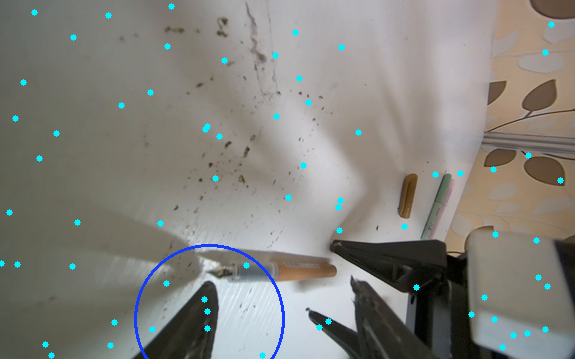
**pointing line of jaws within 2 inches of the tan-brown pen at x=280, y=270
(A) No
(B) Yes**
B

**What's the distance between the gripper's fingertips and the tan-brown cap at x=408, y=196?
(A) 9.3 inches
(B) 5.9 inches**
A

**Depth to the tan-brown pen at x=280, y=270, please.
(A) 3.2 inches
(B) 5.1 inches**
B

